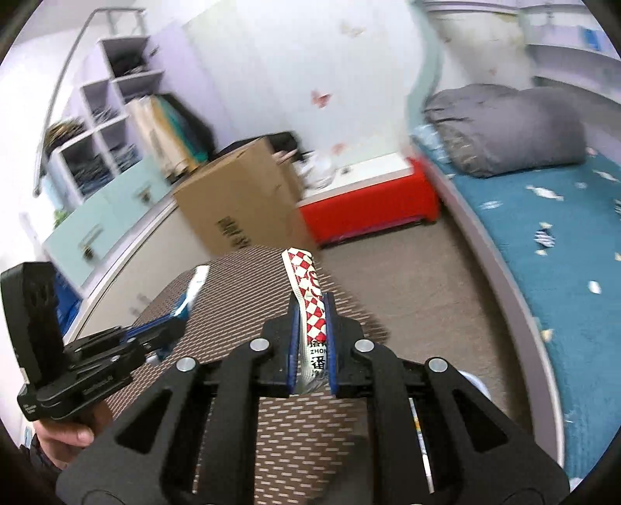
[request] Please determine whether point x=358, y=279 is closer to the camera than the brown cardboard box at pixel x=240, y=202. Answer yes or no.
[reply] No.
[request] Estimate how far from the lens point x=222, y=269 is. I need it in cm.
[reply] 49.2 centimeters.
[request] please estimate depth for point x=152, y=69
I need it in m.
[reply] 1.087 meters.
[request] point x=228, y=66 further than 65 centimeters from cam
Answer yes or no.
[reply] Yes.
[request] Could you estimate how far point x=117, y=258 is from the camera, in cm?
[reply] 78.4 centimeters.
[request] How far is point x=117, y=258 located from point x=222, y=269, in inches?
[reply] 28.2 inches.
